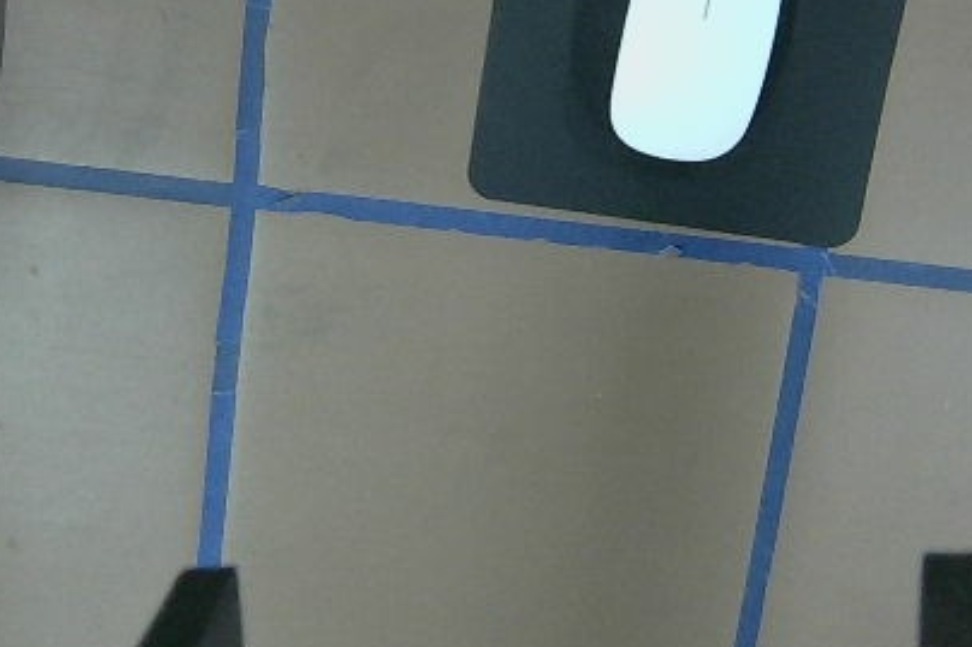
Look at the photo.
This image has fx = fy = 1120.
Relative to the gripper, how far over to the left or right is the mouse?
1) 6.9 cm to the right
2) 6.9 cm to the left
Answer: 1)
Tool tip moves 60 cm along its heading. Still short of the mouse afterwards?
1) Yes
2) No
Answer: 2)
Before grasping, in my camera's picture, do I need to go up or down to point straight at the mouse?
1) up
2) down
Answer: 1)
